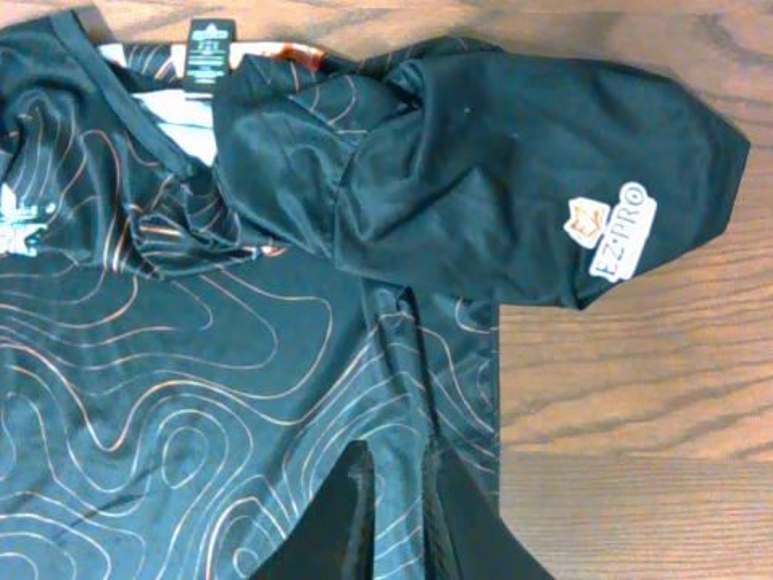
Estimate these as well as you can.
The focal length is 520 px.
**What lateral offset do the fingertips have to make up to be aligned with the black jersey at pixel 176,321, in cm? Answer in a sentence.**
With respect to the gripper tips, the lateral displacement of the black jersey at pixel 176,321 is 14.9cm to the left.

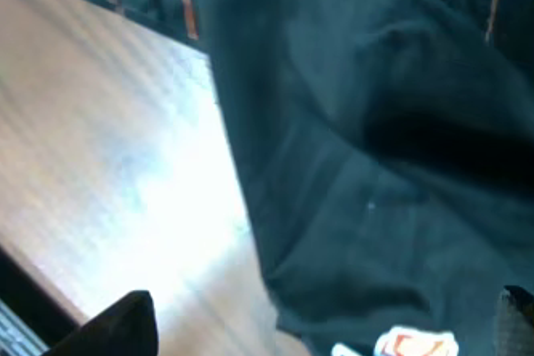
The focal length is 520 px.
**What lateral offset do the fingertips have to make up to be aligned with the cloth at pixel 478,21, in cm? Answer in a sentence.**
With respect to the gripper tips, the lateral displacement of the cloth at pixel 478,21 is 3.9cm to the right.

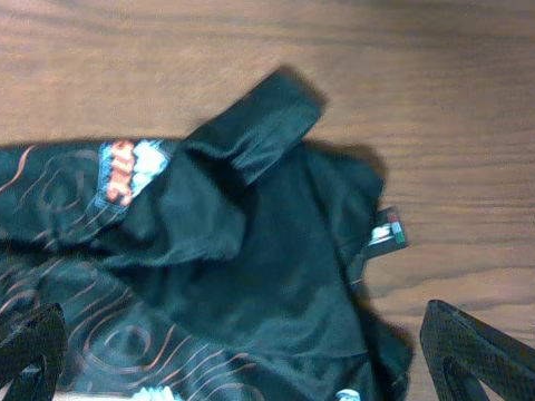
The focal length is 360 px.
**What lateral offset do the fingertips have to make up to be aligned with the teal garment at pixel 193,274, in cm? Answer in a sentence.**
With respect to the gripper tips, the lateral displacement of the teal garment at pixel 193,274 is 3.4cm to the left.

